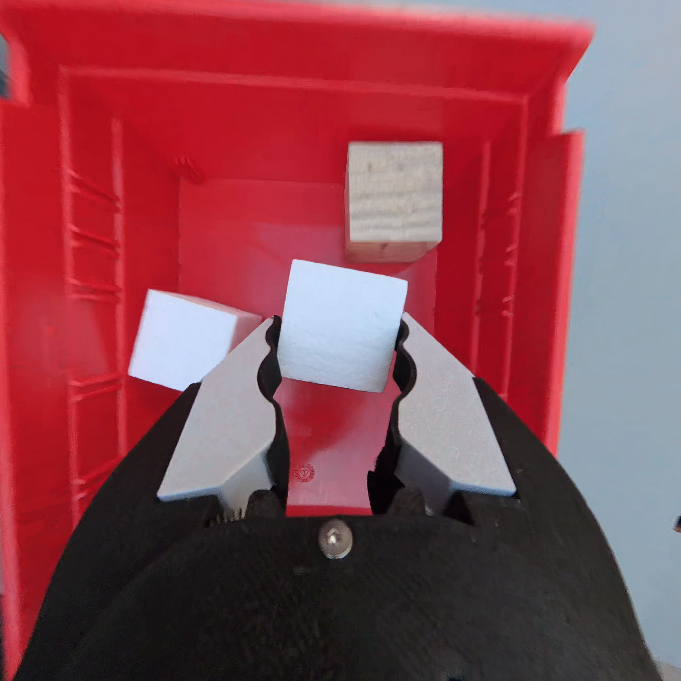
Quick sanity check: the surface at (x=568, y=250) more than 2.4 inches out from the camera? Write 1 for yes and 0 for no.
1
Looking at this photo, what's the depth of the surface at (x=388, y=363)? Use inches.
about 4.8 inches
Report the depth value at the surface at (x=306, y=501). Use inches.
about 8.5 inches
Given 12 inches, is the surface at (x=183, y=266) nearer the camera than that? Write 1 for yes and 0 for no.
1
Using depth, how far is the surface at (x=280, y=240) from the surface at (x=306, y=501)? Use inches.
about 7.6 inches
Where along the depth axis is the surface at (x=675, y=490), counting from the camera? Use inches.
about 9.6 inches
quick q: the surface at (x=280, y=240) farther from cam than the surface at (x=31, y=522)? Write 1 for yes and 0 for no.
1
